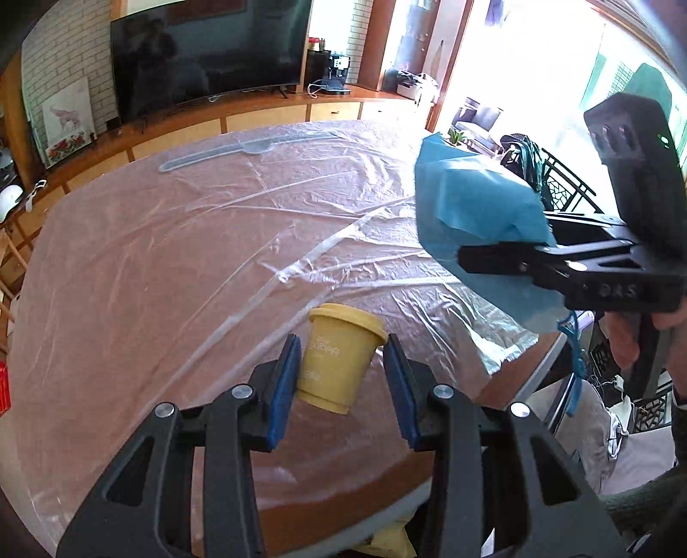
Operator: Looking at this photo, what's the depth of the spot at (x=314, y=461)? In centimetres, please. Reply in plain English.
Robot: The spot at (x=314, y=461) sits about 11.0 cm away.
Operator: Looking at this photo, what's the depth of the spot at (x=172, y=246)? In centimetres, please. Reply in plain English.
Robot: The spot at (x=172, y=246) sits about 17.9 cm away.
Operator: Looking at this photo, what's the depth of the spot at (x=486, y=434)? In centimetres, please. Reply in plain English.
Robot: The spot at (x=486, y=434) sits about 6.1 cm away.
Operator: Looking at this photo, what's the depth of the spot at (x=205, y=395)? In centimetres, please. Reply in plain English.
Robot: The spot at (x=205, y=395) sits about 12.0 cm away.
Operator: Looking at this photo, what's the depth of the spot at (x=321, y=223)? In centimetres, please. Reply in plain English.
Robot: The spot at (x=321, y=223) sits about 21.7 cm away.
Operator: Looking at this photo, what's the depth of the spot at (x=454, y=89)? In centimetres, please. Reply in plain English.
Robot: The spot at (x=454, y=89) sits about 181.7 cm away.
